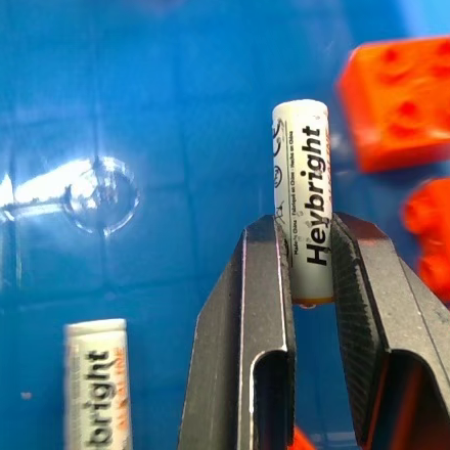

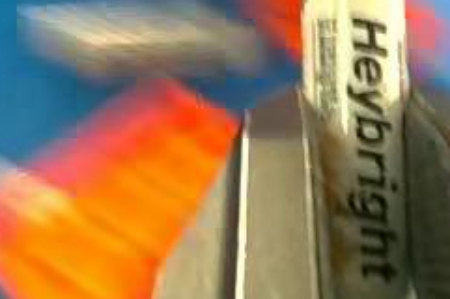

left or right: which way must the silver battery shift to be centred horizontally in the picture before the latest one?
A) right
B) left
B) left
